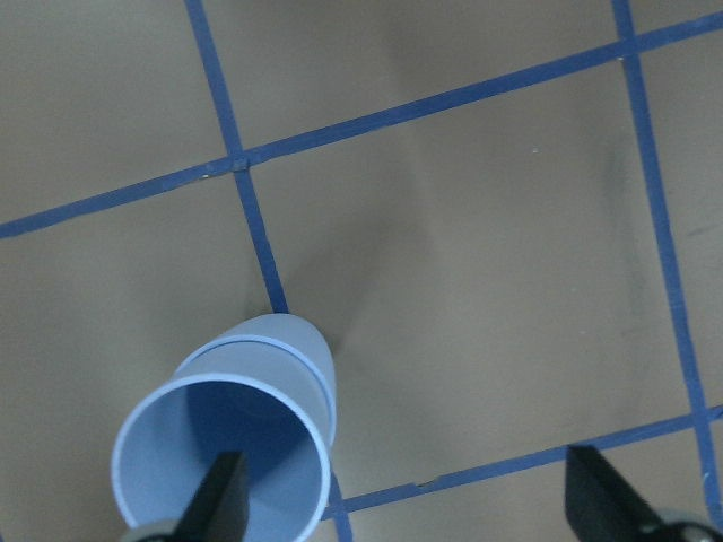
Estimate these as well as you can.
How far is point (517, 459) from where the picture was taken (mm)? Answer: ~341 millimeters
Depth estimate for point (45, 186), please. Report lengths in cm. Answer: ~32.4 centimeters
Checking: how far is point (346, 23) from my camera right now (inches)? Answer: ~12.1 inches
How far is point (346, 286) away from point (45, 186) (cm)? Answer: ~19.7 centimeters
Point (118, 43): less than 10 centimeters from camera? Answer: No
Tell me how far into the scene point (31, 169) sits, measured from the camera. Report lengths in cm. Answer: ~32.3 centimeters
